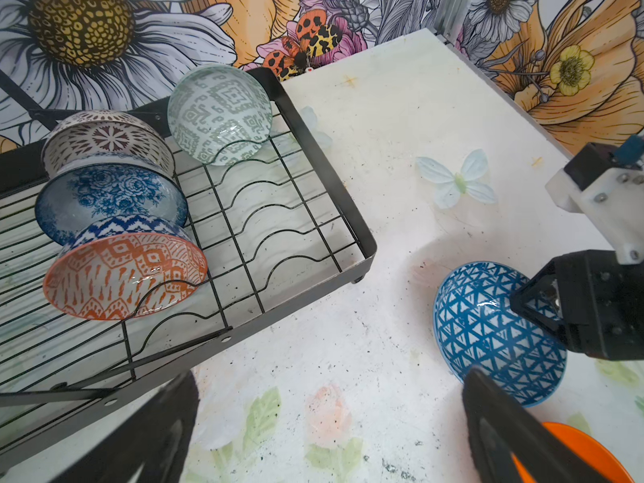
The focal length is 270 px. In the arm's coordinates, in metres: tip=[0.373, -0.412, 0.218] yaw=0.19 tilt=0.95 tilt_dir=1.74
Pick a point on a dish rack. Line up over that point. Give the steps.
Dish rack: pixel (49, 369)
Where the gripper would land: (324, 386)
Gap right in the picture ≈ -0.271 m
Gap up in the picture ≈ 0.016 m
Picture right, in the arm's axes = (cos(yaw), sin(yaw)) = (cos(0.19), sin(0.19)) = (0.982, 0.189)
Picture up, in the arm's axes = (-sin(yaw), cos(yaw)) = (-0.189, 0.982)
Move = gap right × picture right + gap up × picture up = -0.271 × (0.982, 0.189) + 0.016 × (-0.189, 0.982) = (-0.269, -0.036) m
New position = tip + move = (0.373, -0.412) + (-0.269, -0.036) = (0.104, -0.448) m
Length of the move = √((-0.269)² + (-0.036)²) = 0.271 m
Lined up to begin with (within 0.02 m)? 0.271 ≥ 0.02, so no
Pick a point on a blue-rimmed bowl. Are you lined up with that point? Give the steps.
Blue-rimmed bowl: pixel (484, 336)
Where the gripper would land: (324, 386)
Gap right in the picture ≈ 0.157 m
Gap up in the picture ≈ 0.040 m
Picture right, in the arm's axes = (cos(yaw), sin(yaw)) = (cos(0.19), sin(0.19)) = (0.982, 0.189)
Picture up, in the arm's axes = (-sin(yaw), cos(yaw)) = (-0.189, 0.982)
Move = gap right × picture right + gap up × picture up = 0.157 × (0.982, 0.189) + 0.040 × (-0.189, 0.982) = (0.147, 0.069) m
New position = tip + move = (0.373, -0.412) + (0.147, 0.069) = (0.520, -0.343) m
Length of the move = √(0.147² + 0.069²) = 0.162 m
Lined up (within 0.02 m)? 0.162 ≥ 0.02, so no
